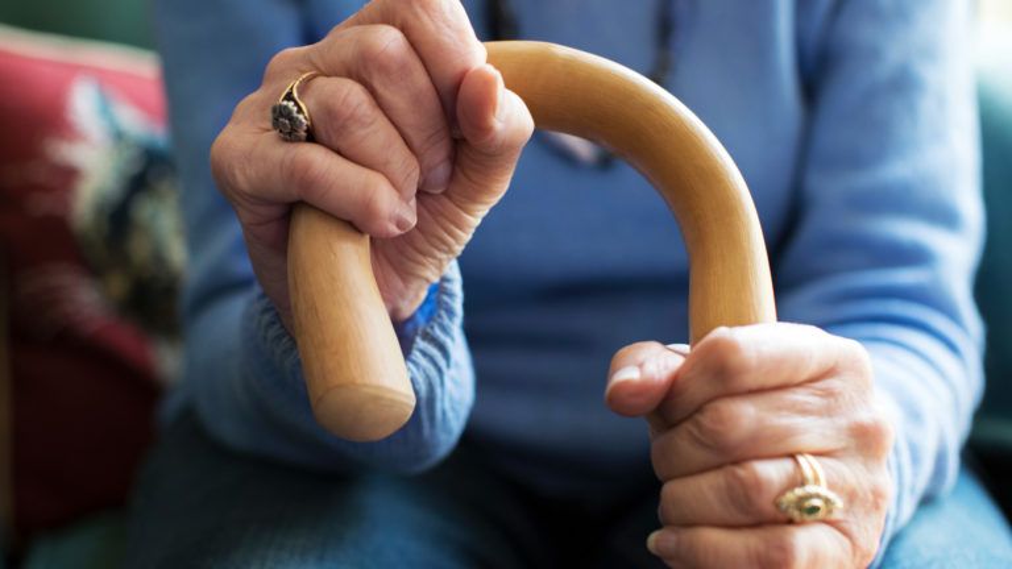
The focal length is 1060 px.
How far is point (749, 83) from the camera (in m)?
0.431
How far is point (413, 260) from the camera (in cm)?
31.9
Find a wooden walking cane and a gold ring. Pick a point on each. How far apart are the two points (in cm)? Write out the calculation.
Wooden walking cane: pixel (554, 104), depth ≈ 30.0 cm
Gold ring: pixel (293, 112), depth ≈ 28.2 cm
Gap across the image ≈ 7.0 cm
Depth gap = 30.0 - 28.2 = 1.8 cm
Distance = √(gap across the image² + depth gap²) = √(7.0² + 1.8²) = 7.2 cm
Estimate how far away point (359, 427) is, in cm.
26.1
